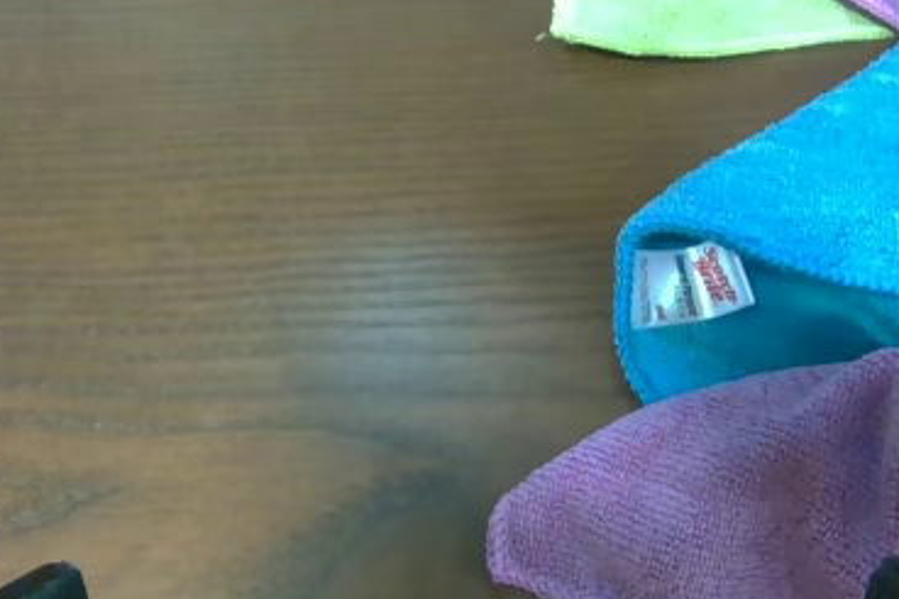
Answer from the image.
What does the white tag near (692, 282) measure across? (in centimetres) Say it as you would aloud.
two centimetres
How long is the white tag near (692, 282) physically? (in centimetres) Say it as you would aloud.
three centimetres
